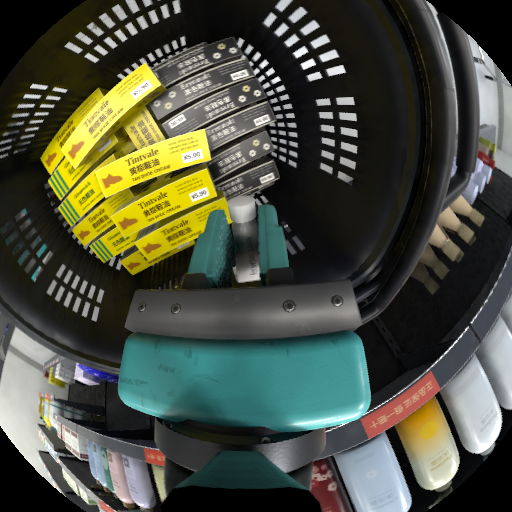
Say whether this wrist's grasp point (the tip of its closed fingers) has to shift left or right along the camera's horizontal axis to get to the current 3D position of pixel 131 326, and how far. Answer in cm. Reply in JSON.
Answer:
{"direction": "left", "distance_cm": 4.5}

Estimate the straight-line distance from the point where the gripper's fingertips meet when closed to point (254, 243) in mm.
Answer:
13

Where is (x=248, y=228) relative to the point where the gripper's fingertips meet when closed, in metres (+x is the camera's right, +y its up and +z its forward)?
(0.003, -0.002, -0.009)

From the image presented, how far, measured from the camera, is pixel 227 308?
2.53 inches

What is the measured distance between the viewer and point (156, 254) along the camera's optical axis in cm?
25.4

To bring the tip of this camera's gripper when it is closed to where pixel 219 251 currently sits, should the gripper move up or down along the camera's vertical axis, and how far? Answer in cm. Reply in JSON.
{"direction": "down", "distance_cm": 1.7}

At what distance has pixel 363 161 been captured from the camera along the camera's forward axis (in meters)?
0.153

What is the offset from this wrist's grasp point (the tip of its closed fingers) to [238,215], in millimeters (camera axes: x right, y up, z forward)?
(-3, 6, -16)

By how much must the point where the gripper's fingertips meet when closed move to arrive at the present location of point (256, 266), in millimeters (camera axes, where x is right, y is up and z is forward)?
(8, -28, 18)

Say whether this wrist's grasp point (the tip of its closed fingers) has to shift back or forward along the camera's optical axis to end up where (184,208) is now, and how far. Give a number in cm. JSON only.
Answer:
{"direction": "forward", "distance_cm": 9.5}

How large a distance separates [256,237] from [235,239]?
0.59 inches

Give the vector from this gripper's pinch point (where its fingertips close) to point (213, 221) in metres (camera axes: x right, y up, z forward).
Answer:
(-0.018, 0.001, -0.022)

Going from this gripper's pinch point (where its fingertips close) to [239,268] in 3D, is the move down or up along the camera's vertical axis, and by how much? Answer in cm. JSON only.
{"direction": "down", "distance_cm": 3.0}

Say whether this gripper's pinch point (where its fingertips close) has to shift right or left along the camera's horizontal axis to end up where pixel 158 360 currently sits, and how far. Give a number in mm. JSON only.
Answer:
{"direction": "left", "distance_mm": 27}

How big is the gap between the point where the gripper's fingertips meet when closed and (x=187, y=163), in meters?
0.130

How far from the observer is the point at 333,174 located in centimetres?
20.4

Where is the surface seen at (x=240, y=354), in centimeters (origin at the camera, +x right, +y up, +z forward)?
(-0.5, -3.1, 5.3)

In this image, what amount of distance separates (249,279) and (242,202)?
7.4cm

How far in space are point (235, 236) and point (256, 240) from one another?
15 millimetres

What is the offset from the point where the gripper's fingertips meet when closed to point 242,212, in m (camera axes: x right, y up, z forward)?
(-0.001, 0.007, -0.018)
